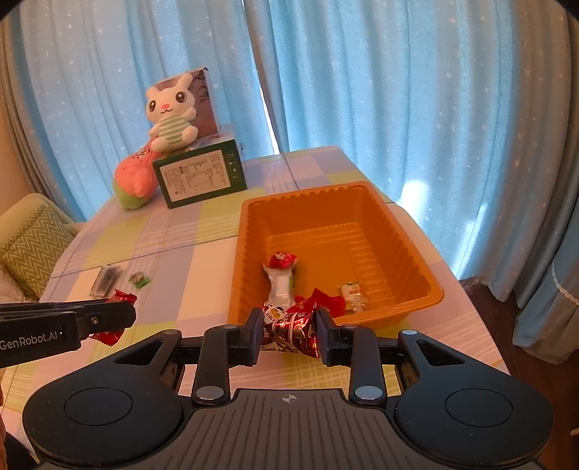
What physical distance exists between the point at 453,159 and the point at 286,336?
905 mm

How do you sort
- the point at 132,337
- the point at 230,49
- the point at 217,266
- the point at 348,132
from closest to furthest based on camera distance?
the point at 132,337 → the point at 217,266 → the point at 230,49 → the point at 348,132

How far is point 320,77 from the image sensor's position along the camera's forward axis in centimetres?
71.2

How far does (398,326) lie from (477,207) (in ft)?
2.64

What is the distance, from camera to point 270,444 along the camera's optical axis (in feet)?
0.14

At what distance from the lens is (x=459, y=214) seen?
2.792 ft

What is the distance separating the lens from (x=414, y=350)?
0.241 ft

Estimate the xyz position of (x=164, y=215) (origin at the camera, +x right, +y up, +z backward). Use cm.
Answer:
(-29.1, 8.3, -59.5)

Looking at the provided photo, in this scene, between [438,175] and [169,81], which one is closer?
[169,81]

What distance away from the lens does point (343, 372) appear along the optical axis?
259mm

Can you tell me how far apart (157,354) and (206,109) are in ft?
2.23

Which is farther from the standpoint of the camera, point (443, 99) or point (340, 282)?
point (443, 99)

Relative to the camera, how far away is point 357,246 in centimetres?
41.0

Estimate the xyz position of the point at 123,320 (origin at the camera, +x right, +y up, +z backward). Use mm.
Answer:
(-105, -44, -147)

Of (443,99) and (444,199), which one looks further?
(444,199)

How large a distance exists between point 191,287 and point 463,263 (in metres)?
1.10

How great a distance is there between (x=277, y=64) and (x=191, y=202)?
0.48 metres

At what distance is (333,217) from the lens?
1.482 feet

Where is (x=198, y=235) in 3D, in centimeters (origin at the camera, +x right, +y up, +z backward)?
(-17.1, 2.9, -50.2)

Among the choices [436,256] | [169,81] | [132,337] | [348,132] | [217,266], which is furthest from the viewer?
[348,132]

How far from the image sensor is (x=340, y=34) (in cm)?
59.2

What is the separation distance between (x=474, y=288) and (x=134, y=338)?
143.4 cm

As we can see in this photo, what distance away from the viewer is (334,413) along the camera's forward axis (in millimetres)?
51
